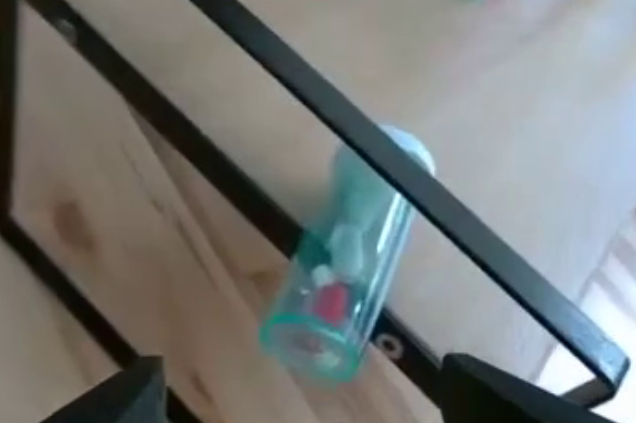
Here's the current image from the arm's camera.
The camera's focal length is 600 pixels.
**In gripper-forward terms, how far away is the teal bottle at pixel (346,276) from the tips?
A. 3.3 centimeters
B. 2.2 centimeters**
A. 3.3 centimeters

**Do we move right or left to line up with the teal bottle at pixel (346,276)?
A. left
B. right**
B. right

